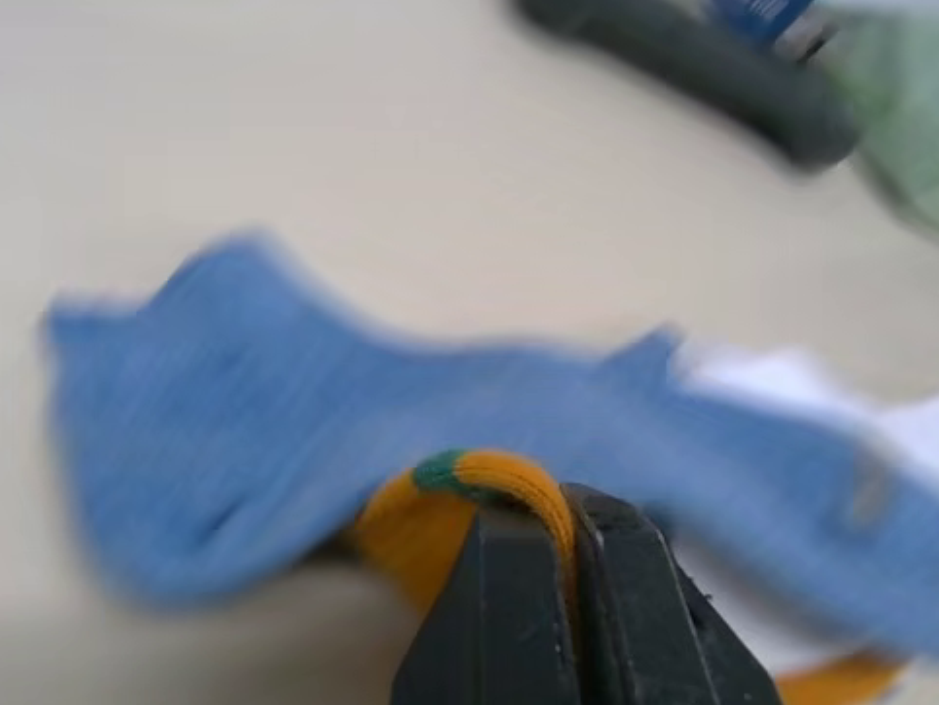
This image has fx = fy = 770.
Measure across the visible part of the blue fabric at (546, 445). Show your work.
Physical size: about 18.9 cm
Opposite edges: (54, 411), (901, 471)
Apparent size = sqrt((901 - 54)^2 + (471 - 411)^2) = 849 px
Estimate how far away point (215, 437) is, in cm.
14.0
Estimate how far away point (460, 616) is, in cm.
6.7
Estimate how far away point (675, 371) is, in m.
0.218
